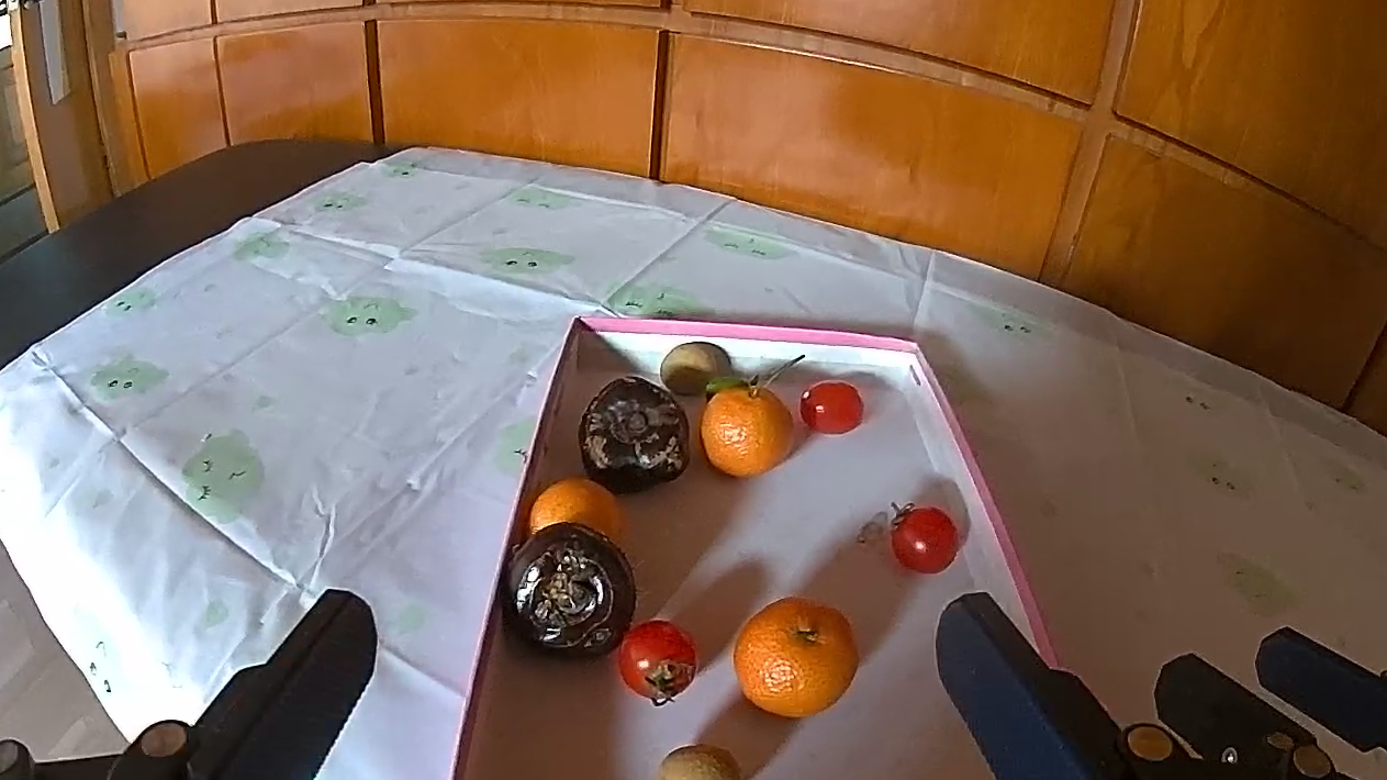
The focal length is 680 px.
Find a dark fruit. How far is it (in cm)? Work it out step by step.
Position in the image: (565, 583)
Endpoints: (503, 578), (635, 599)
Size in pixels = √((635 - 503)² + (599 - 578)²) = 134 px
Actual size ≈ 4.4 cm
Depth = focal length × actual size / size in pixels = 680 × 4.4 / 134 = 22.3 cm
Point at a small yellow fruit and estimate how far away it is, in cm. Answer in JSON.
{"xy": [700, 777], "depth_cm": 16.9}
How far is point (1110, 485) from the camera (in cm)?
31.9
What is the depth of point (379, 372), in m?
0.362
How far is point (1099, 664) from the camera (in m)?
0.226
